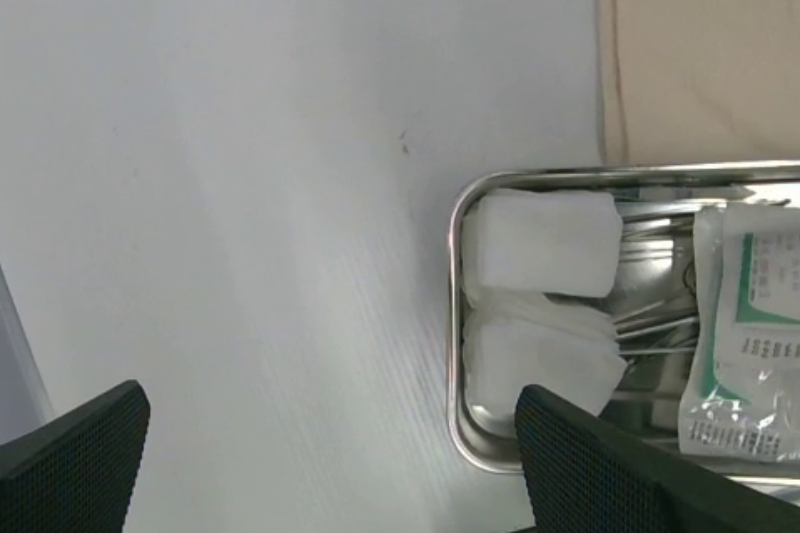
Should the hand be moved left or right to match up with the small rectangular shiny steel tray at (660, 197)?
right

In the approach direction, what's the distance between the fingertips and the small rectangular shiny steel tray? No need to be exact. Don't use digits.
nineteen centimetres

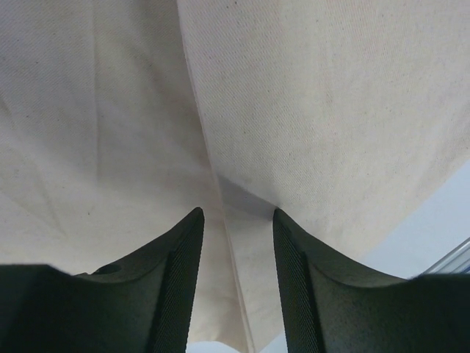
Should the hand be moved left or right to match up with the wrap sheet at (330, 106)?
right

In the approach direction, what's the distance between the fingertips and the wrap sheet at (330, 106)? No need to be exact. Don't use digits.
four centimetres

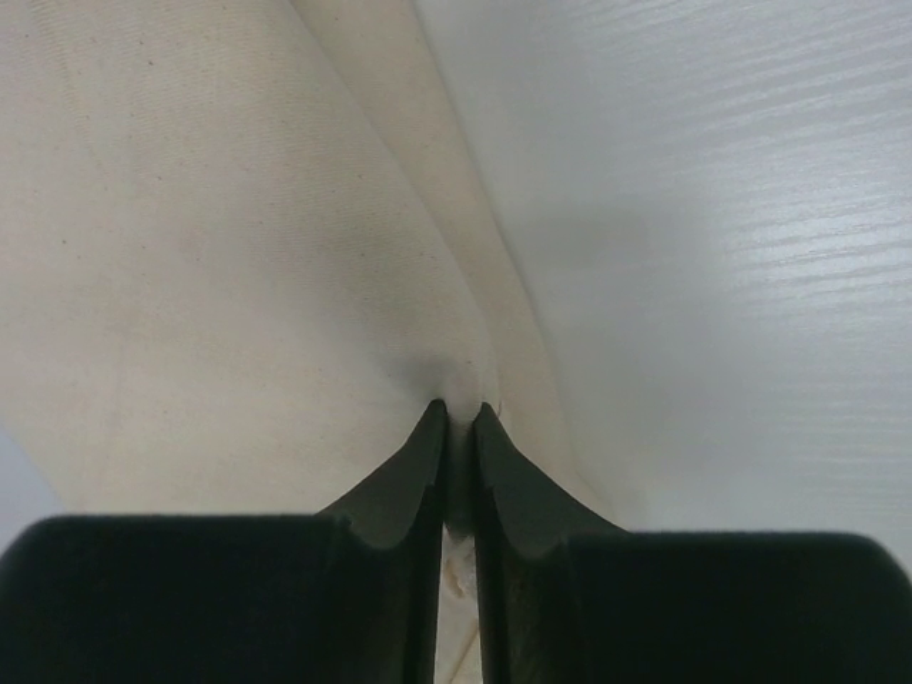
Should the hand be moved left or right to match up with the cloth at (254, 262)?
left

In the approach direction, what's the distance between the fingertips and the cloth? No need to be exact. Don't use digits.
five centimetres

